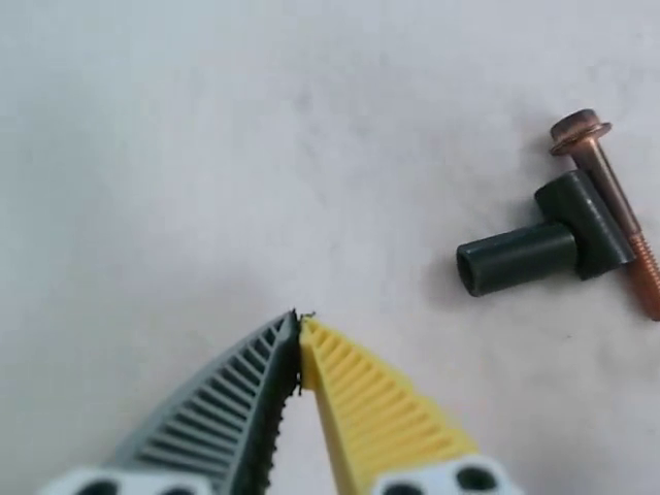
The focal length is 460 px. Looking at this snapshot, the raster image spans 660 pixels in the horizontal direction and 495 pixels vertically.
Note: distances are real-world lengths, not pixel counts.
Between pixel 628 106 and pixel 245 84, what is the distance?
154 millimetres

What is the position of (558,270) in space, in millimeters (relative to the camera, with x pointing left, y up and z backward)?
(-77, -7, -159)

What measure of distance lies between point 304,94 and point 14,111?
118 millimetres

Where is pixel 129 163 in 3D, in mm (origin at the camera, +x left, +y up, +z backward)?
(79, 33, -183)

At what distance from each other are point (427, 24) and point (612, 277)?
0.412 feet

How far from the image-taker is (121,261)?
17.2 cm

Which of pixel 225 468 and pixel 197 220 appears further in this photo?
pixel 197 220

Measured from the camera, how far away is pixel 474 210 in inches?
6.90

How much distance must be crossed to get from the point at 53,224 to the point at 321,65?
0.122 meters

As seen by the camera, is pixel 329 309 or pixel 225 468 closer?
pixel 225 468

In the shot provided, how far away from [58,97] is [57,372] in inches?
4.34

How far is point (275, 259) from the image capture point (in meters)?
0.171

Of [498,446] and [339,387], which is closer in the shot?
[339,387]

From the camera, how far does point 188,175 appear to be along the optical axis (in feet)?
0.593

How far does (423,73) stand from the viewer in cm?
19.2

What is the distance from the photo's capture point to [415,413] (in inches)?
3.62

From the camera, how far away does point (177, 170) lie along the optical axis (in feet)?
0.595

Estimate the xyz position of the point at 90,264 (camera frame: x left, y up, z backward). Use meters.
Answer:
(0.089, -0.006, -0.171)

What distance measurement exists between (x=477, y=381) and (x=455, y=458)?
0.084 metres

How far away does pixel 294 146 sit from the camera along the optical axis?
184mm

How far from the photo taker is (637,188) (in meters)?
0.176
